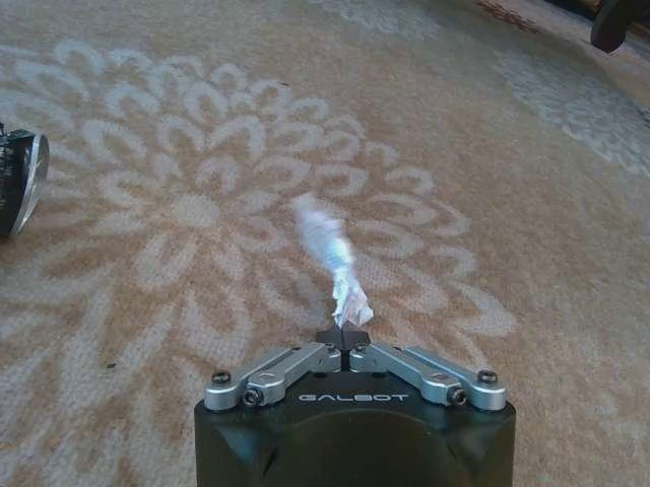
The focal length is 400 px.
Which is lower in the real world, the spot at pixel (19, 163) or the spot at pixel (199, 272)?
the spot at pixel (199, 272)

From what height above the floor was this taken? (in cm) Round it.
19 centimeters

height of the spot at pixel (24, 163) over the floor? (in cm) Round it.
5 centimeters

